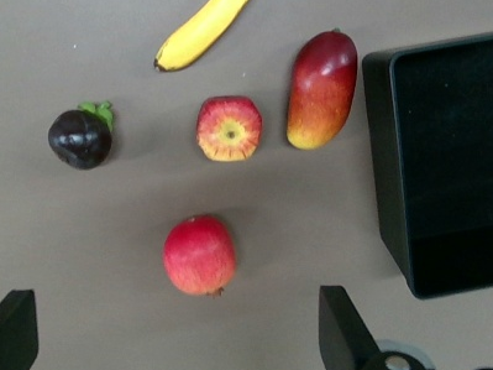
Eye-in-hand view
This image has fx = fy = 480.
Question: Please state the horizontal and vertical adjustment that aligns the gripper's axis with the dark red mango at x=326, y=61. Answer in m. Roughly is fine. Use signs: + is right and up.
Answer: (0.12, 0.09)

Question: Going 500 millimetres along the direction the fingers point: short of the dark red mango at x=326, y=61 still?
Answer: Nope

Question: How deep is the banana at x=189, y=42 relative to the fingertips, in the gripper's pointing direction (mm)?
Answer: 309

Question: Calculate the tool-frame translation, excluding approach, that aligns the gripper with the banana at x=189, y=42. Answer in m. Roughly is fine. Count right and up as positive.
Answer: (-0.01, 0.11)

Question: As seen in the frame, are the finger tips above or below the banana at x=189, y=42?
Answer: Below

